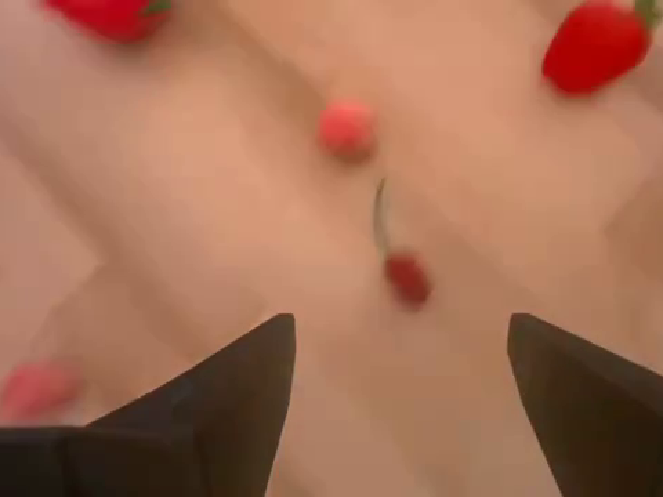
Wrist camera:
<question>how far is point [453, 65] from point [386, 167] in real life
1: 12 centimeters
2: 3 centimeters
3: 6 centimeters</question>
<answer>3</answer>
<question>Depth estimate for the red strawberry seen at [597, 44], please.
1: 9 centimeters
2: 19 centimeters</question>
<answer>2</answer>
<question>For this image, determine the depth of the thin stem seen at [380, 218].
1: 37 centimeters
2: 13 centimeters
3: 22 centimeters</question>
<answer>3</answer>
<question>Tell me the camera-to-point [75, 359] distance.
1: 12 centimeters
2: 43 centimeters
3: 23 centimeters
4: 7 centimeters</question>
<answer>3</answer>
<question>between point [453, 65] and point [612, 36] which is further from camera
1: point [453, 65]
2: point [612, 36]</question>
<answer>1</answer>
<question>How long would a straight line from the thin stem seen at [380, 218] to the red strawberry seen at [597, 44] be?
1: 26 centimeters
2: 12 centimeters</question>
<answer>2</answer>
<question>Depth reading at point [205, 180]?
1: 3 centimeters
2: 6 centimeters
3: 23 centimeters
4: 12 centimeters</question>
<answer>3</answer>
